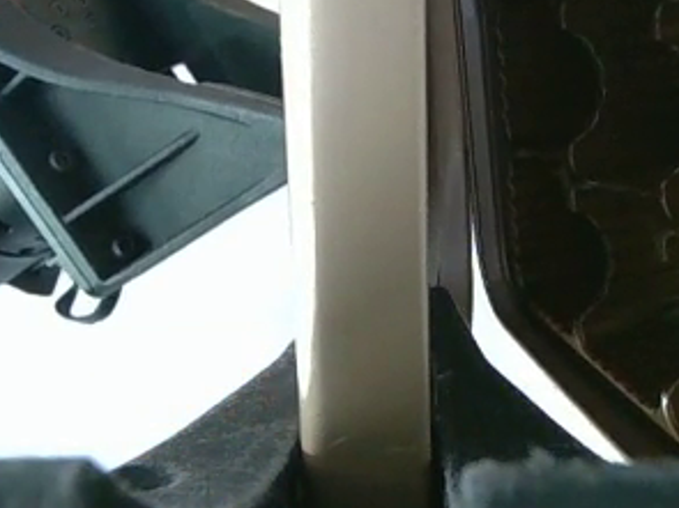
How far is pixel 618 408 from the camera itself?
0.19 m

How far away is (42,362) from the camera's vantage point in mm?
787

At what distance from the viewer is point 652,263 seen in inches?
7.99

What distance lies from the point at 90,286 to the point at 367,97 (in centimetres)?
20.3

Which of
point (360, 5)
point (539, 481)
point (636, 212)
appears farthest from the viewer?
point (636, 212)

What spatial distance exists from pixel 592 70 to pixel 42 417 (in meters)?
0.69

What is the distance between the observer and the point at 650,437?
0.18 m

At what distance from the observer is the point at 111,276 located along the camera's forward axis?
0.856 feet

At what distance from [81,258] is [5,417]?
58.7cm

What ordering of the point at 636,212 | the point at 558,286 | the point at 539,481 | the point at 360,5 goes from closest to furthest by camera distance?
the point at 539,481 → the point at 360,5 → the point at 636,212 → the point at 558,286

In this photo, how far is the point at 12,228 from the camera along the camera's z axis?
31.4 cm

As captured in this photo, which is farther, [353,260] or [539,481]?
[353,260]

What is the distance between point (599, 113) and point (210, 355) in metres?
0.64

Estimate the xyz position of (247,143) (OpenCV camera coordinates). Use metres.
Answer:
(-0.023, -0.029, 0.234)

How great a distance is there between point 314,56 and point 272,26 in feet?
0.72

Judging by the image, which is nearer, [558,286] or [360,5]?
[360,5]

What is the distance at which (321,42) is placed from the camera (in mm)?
72

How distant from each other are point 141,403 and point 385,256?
2.512ft

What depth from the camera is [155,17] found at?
0.992 ft

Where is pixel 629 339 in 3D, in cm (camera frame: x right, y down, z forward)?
(6.7, 2.0, 20.5)

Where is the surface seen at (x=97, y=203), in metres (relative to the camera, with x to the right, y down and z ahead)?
(-0.067, -0.015, 0.261)

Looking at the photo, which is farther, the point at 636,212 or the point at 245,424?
the point at 636,212

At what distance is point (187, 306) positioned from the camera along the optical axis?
0.79 metres
